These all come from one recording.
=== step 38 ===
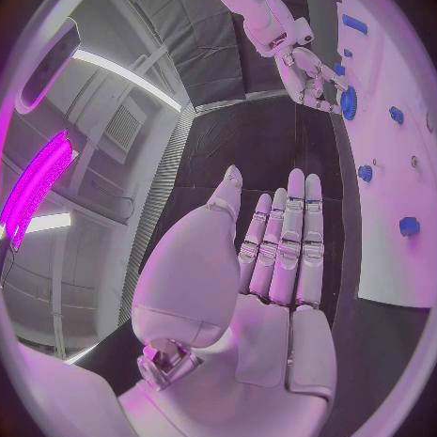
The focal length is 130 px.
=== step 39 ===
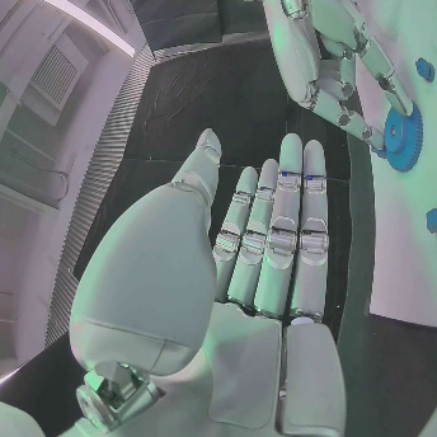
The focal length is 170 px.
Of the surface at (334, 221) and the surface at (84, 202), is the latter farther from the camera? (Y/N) Y
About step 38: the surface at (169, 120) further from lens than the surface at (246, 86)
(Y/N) Y
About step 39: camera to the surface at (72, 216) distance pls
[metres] 1.13
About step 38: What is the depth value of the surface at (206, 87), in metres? 1.08
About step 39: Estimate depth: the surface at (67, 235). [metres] 1.09
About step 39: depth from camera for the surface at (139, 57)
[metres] 1.43
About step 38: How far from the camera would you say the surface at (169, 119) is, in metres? 1.87
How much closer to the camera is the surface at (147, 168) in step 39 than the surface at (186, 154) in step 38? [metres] 0.29
